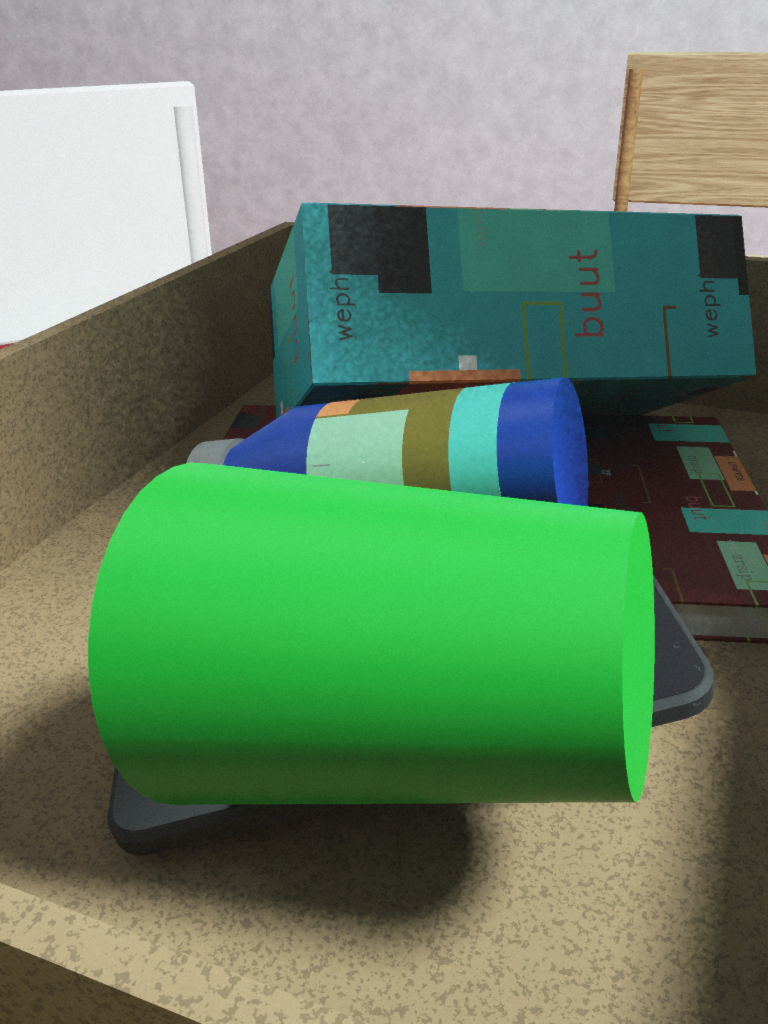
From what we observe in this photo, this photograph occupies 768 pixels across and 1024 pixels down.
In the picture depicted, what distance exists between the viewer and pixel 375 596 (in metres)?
0.159

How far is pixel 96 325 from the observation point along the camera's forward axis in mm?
351

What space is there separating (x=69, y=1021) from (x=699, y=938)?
0.443 feet

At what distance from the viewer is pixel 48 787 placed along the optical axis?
0.774ft

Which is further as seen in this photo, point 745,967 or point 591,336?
point 591,336

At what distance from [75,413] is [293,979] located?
0.231 metres

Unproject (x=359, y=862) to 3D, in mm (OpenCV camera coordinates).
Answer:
(-6, 82, 214)

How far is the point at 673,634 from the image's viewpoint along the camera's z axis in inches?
8.92

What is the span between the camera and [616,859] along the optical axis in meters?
0.214

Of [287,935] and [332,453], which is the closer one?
[287,935]

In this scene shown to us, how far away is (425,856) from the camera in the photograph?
21.5 cm

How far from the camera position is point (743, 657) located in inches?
10.96

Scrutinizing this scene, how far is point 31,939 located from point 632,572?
0.107 metres

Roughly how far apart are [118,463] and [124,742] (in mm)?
224

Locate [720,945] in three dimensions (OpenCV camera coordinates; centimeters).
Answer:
(7.2, 9.2, 19.4)

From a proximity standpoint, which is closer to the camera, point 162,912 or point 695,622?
point 162,912

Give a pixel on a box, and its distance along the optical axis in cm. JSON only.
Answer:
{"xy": [509, 304], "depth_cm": 31.8}

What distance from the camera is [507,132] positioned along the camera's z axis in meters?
3.336
